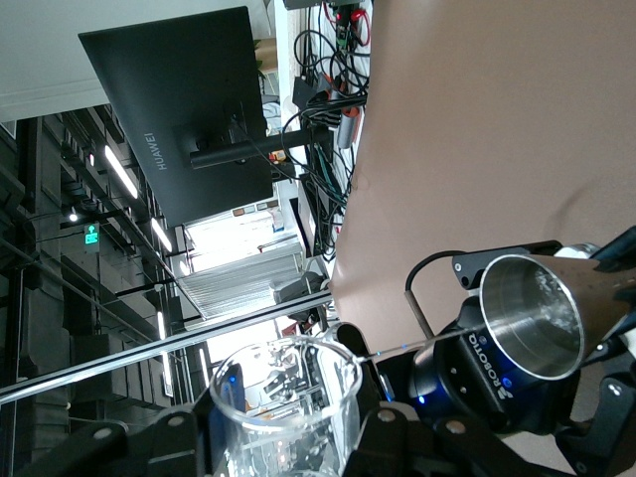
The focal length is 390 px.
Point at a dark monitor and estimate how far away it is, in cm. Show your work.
Location: (177, 77)
Opposite edges: (123, 130), (261, 107)
Size in the image = sqrt((261 - 123)**2 + (130 - 107)**2) = 140 px
True size ~ 30.9 cm
Distance from the camera = focal length * true size / size in the image = 390 * 30.9 / 140 = 86.1 cm
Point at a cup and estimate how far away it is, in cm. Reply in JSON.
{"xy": [283, 393], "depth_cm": 15.1}
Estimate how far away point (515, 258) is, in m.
0.183
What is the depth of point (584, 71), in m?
0.255
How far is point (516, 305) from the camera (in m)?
0.193
